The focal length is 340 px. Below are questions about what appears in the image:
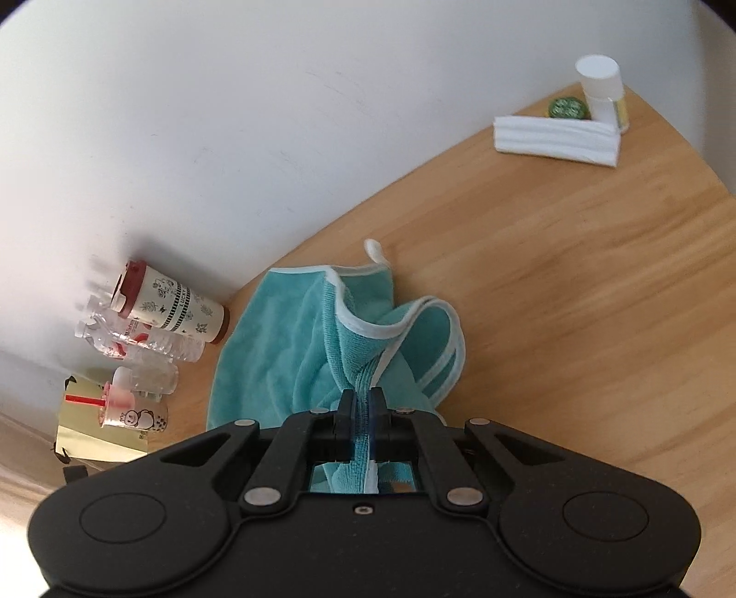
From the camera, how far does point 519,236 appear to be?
292 mm

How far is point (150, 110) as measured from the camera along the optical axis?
279 millimetres

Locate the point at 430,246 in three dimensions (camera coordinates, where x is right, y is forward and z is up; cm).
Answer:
(6.6, 35.5, 7.3)

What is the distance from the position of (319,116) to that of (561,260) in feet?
0.934

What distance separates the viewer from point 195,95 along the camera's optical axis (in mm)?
280

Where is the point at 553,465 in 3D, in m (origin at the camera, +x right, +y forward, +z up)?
(0.040, 0.063, -0.032)

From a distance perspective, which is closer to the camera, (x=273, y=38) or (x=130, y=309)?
(x=273, y=38)

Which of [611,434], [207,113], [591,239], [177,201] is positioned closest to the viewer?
[611,434]

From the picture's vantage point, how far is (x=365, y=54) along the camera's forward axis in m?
0.275

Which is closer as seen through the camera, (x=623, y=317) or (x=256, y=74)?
(x=623, y=317)

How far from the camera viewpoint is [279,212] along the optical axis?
453 mm

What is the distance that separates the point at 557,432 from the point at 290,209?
0.407 metres

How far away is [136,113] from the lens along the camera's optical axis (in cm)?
27.6

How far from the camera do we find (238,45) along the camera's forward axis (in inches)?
9.58

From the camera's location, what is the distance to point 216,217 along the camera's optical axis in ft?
1.446

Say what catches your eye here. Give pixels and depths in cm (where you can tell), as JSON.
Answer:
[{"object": "towel", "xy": [295, 336]}, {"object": "folded white cloth", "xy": [557, 140], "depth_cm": 27.9}, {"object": "small white bottle", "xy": [600, 88], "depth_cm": 21.1}]

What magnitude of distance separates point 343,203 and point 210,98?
0.742ft

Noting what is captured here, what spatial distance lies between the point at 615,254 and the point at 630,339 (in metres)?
0.071
